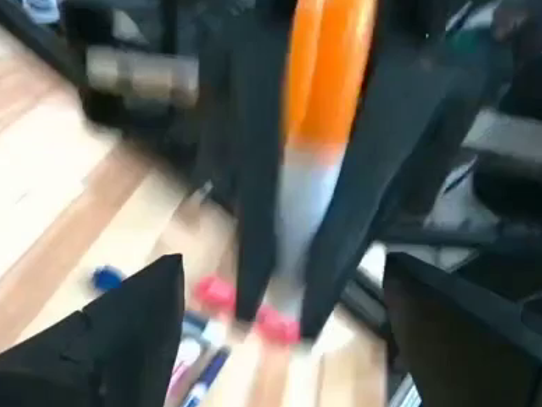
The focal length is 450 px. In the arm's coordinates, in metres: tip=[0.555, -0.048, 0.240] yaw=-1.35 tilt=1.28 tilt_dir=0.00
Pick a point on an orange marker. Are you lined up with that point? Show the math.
Orange marker: at (328, 55)
Where the gripper would land, going straight down: (289, 276)
Gap right in the picture ≈ -0.025 m (as if seen from straight overhead; perspective puts the point's pixel right of the landing spot)
Gap up in the picture ≈ 0.011 m
Picture right, in the arm's axes = (cos(yaw), sin(yaw)) = (cos(-1.35), sin(-1.35)) = (0.219, -0.976)
Picture up, in the arm's axes = (-sin(yaw), cos(yaw)) = (0.976, 0.219)
Move = gap right * picture right + gap up * picture up = -0.025 * (0.219, -0.976) + 0.011 * (0.976, 0.219) = (0.005, 0.027) m
Goal = tip + move = (0.555, -0.048) + (0.005, 0.027) = (0.560, -0.021) m
Length of the move = sqrt(0.005^2 + 0.027^2) = 0.027 m
Lined up (within 0.02 m)? 0.027 >= 0.02, so no
